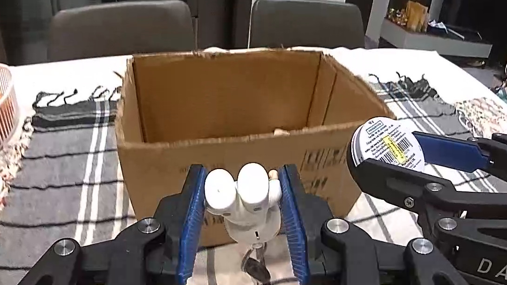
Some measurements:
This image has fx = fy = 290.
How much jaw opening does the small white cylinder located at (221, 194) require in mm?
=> 12
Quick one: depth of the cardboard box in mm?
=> 346
